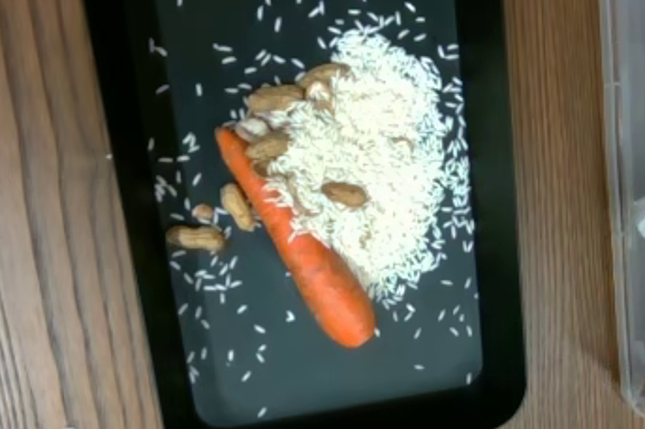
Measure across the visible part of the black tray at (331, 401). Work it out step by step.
Actual span: about 20.5 cm
Edge pixels: (124, 210), (513, 183)
Apparent span = sqrt((513 - 124)^2 + (210 - 183)^2) = 390 px
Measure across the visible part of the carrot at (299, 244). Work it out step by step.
Actual span: about 12.8 cm
Edge pixels: (222, 128), (364, 341)
Apparent span = sqrt((364 - 222)^2 + (341 - 128)^2) = 256 px
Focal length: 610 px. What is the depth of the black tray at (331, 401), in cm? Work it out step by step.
Distance = focal length * actual span / apparent span = 610 * 20.5 / 390 = 32.1 cm
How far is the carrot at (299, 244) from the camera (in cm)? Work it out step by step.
Distance = focal length * actual span / apparent span = 610 * 12.8 / 256 = 30.5 cm
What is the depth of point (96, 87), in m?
0.295
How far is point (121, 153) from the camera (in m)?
0.299
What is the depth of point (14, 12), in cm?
28.3
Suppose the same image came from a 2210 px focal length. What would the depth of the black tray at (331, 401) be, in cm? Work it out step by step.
Distance = focal length * actual span / apparent span = 2210 * 20.5 / 390 = 116.2 cm
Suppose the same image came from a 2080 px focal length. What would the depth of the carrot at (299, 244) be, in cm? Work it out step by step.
Distance = focal length * actual span / apparent span = 2080 * 12.8 / 256 = 104.0 cm
